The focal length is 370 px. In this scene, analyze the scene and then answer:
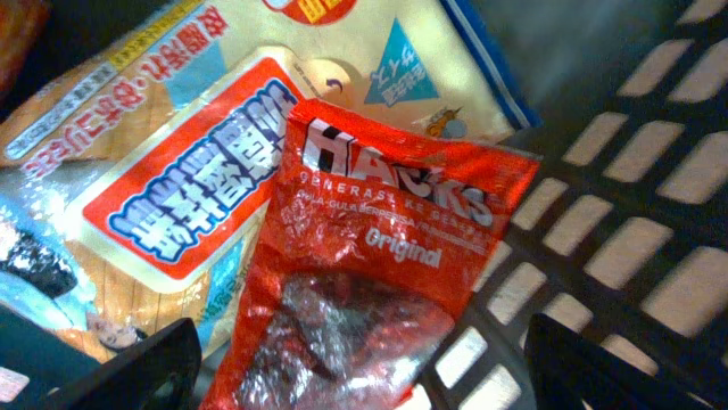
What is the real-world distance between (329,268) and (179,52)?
0.086 metres

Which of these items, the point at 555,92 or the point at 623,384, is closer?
the point at 623,384

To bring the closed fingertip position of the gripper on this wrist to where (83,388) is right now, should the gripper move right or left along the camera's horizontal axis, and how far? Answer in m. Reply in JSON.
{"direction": "left", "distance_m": 0.046}

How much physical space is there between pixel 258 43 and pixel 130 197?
65 millimetres

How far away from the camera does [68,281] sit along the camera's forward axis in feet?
0.421

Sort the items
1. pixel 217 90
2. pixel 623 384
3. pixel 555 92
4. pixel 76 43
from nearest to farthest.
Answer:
pixel 623 384 < pixel 217 90 < pixel 76 43 < pixel 555 92

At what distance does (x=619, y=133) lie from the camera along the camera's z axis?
14.9 centimetres

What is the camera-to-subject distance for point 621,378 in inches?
2.59

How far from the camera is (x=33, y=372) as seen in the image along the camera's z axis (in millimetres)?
164

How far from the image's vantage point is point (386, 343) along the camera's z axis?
5.57 inches

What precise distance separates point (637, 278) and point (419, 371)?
8.5 centimetres

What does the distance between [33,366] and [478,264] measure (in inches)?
7.93

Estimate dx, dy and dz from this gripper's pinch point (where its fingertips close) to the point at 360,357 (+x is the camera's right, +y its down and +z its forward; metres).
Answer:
(-0.001, 0.024, 0.046)

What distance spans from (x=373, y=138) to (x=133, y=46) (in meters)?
0.078

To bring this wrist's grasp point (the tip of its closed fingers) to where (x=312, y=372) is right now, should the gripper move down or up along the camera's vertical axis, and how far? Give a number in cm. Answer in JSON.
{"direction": "down", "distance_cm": 3.0}

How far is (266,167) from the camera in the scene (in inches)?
5.18

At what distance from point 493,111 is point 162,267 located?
141 millimetres

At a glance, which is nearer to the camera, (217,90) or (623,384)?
(623,384)

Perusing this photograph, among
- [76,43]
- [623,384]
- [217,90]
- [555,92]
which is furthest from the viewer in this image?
[555,92]

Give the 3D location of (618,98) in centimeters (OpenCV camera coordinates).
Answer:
(10.9, -4.6, 15.7)

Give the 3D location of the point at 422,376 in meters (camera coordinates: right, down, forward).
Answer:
(0.025, 0.073, 0.159)

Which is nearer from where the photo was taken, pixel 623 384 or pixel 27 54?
pixel 623 384

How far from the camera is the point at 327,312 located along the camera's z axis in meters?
0.139

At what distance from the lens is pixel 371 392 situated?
0.474 feet

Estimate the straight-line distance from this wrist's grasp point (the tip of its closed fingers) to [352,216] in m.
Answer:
0.048

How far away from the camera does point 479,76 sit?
145 millimetres

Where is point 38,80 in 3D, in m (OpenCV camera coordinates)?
(-0.123, -0.047, 0.138)
